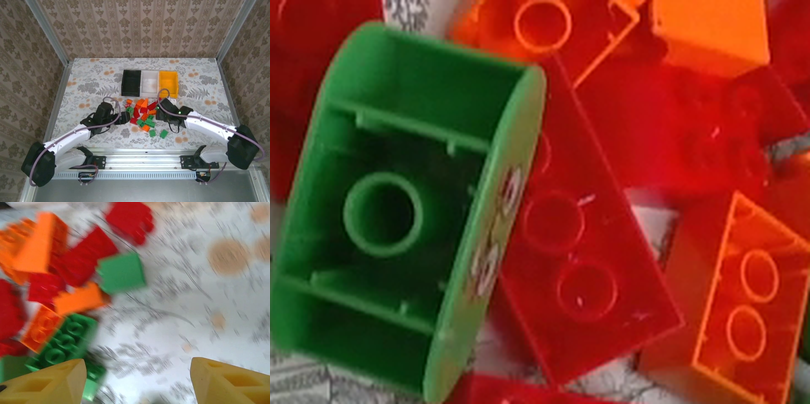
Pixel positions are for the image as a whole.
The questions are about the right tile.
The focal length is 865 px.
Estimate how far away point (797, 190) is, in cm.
22.2
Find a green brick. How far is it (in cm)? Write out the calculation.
Location: (406, 210)
Endpoints: (353, 373), (449, 45)
Apparent span = sqrt((449 - 353)^2 + (373 - 45)^2) = 342 px
Actual span ≈ 6.3 cm
Depth = focal length * actual span / apparent span = 865 * 6.3 / 342 = 15.9 cm
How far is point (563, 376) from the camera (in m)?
0.183
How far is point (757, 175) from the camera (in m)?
0.218
